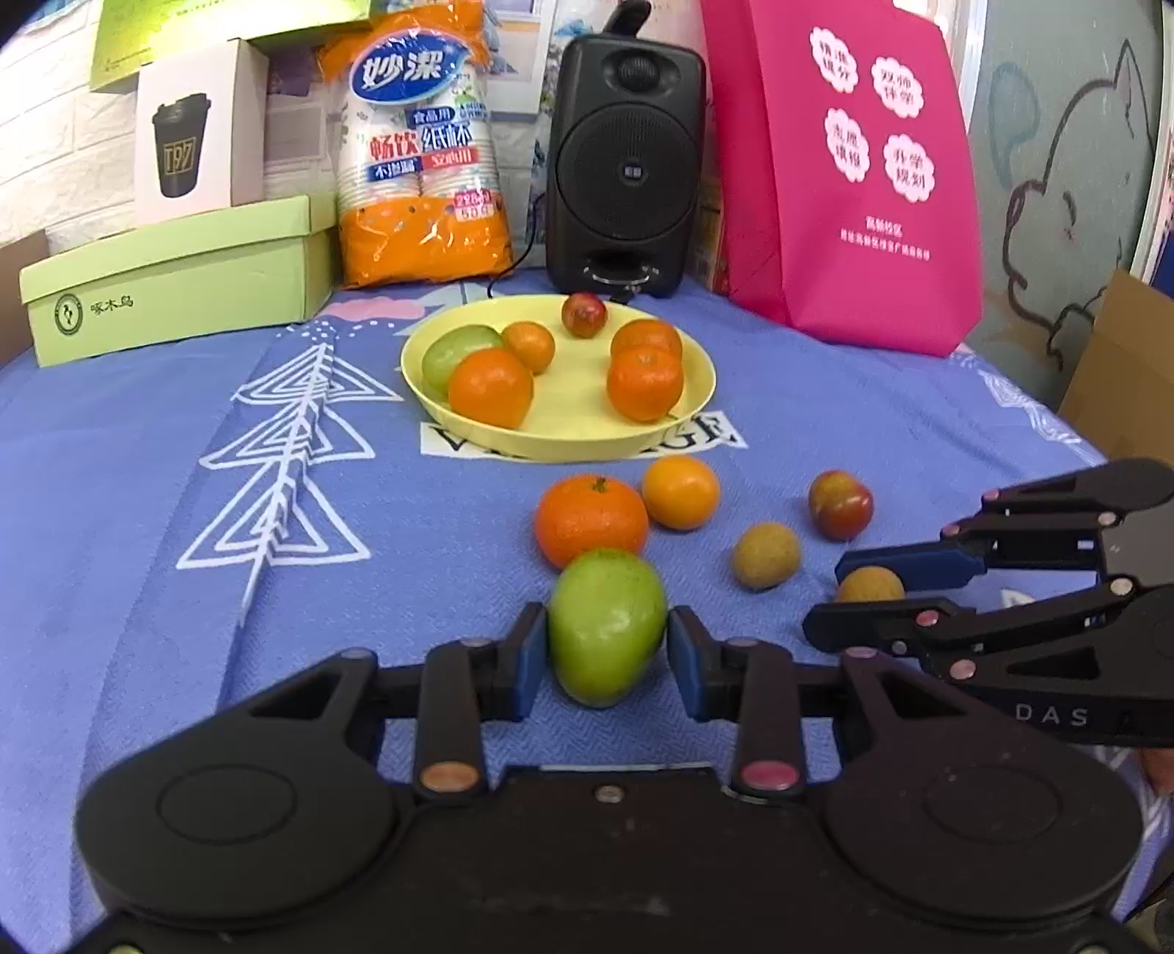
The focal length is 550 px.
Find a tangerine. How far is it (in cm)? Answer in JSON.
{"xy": [588, 511], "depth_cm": 18.9}
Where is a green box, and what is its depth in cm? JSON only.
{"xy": [263, 263], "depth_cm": 30.5}
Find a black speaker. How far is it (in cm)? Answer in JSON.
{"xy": [629, 104], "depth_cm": 35.5}
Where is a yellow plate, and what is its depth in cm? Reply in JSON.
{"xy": [572, 422], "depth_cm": 28.3}
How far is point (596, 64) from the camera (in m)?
0.333
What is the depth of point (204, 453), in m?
0.211
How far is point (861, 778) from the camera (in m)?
0.055
